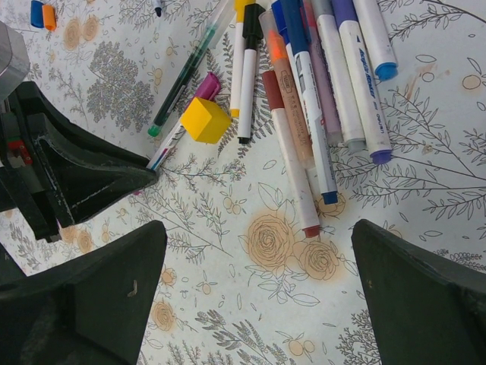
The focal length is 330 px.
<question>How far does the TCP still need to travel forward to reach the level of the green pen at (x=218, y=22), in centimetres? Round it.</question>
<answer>Still 20 centimetres.</answer>
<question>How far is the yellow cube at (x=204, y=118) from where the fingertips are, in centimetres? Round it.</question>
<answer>About 13 centimetres from the yellow cube at (x=204, y=118).</answer>
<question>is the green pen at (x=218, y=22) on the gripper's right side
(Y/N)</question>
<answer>N</answer>
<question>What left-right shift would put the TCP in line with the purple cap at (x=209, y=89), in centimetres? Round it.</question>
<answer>Close to 4 centimetres left.</answer>
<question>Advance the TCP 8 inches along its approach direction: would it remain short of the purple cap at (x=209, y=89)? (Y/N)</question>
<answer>N</answer>
